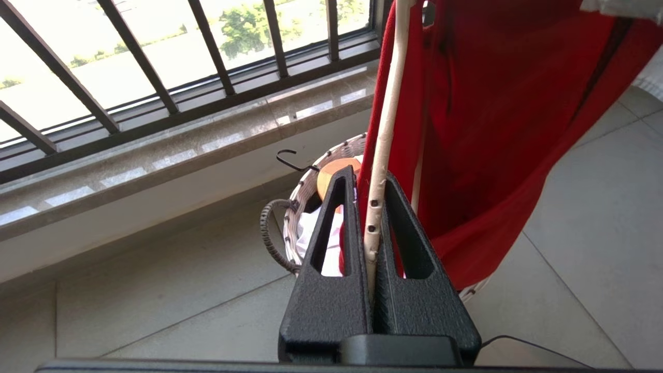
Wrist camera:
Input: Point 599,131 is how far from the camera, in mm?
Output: 1143 mm.
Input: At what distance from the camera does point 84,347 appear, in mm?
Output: 822 mm.
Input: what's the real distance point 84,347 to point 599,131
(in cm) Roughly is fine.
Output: 168 cm.
